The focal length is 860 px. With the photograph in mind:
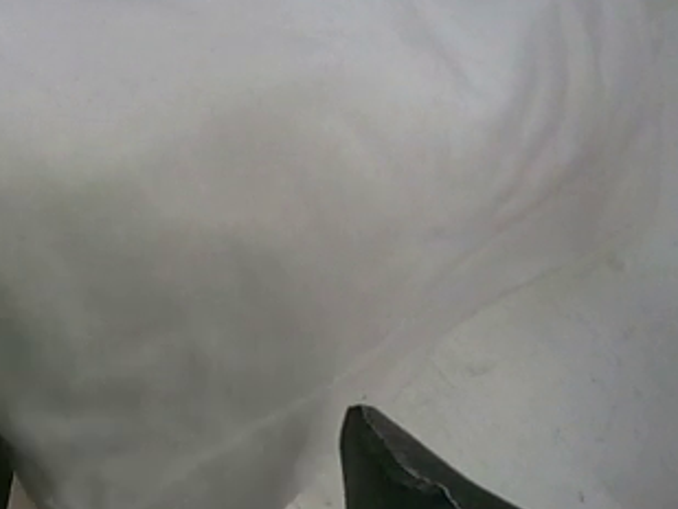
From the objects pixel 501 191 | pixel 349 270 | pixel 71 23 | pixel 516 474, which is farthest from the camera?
pixel 516 474

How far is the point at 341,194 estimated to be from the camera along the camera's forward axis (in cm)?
13.6

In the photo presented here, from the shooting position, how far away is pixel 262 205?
124mm

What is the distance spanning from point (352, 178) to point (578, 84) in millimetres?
74

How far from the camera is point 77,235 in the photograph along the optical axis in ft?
0.339

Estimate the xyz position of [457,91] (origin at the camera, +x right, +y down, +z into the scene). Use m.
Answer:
(0.019, -0.027, 0.152)

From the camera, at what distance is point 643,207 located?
24.7cm

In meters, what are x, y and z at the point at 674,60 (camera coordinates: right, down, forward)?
(0.094, -0.055, 0.266)

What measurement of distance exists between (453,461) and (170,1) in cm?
13.6

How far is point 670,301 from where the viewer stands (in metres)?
0.242

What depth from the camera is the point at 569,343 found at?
0.230 m

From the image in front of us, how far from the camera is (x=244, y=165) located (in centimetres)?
12.1

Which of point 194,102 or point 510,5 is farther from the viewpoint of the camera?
point 510,5

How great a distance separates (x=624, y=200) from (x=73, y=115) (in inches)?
6.78

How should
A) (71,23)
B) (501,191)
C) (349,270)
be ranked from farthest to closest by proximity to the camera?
(501,191)
(349,270)
(71,23)

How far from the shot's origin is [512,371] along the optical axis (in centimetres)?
22.4

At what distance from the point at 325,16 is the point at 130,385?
0.065 meters

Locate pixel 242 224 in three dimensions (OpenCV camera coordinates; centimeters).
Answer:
(-1.4, -0.4, 12.2)

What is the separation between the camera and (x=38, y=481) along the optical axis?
122 mm

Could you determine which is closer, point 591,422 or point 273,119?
point 273,119

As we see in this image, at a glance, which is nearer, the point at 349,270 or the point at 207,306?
the point at 207,306

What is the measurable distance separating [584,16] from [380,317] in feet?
0.272
